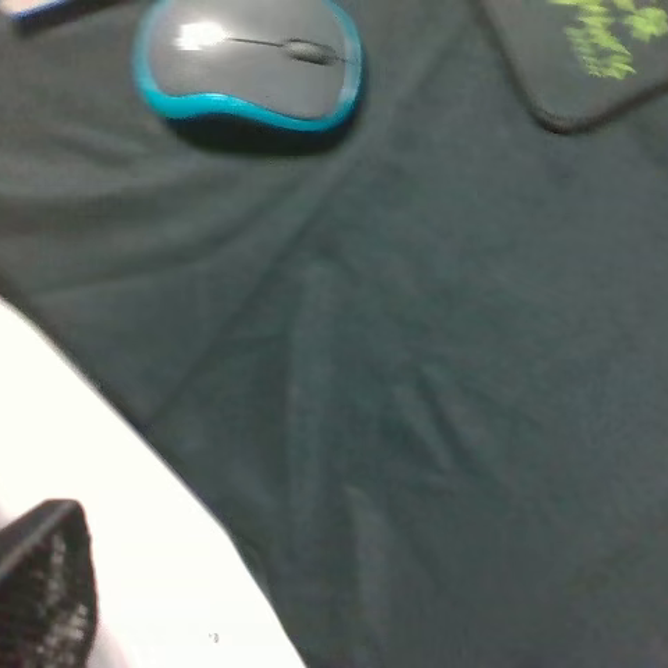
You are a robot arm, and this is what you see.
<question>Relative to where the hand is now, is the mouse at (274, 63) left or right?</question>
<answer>left</answer>
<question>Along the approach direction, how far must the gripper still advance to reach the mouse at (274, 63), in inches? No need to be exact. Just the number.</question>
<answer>11</answer>
